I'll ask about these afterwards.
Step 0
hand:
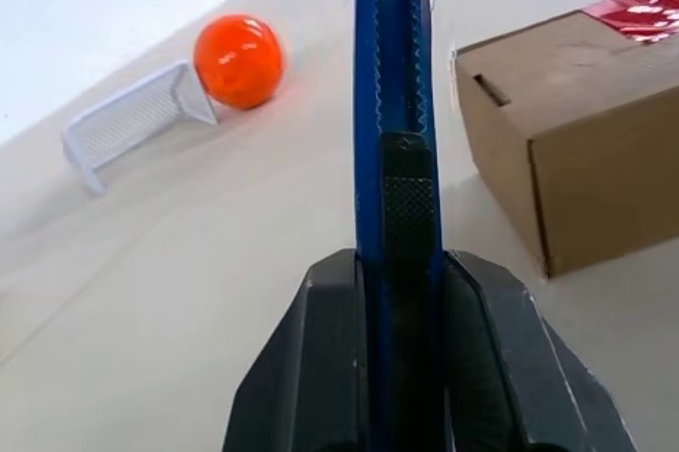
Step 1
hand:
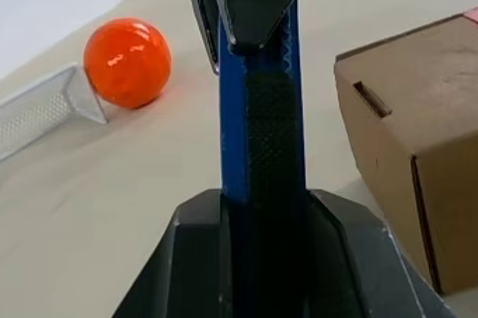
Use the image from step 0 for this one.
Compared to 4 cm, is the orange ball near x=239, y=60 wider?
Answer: yes
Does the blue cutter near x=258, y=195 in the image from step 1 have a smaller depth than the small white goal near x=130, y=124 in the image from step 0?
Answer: yes
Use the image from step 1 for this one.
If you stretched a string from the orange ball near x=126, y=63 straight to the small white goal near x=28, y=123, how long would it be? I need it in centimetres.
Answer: 9.2 cm
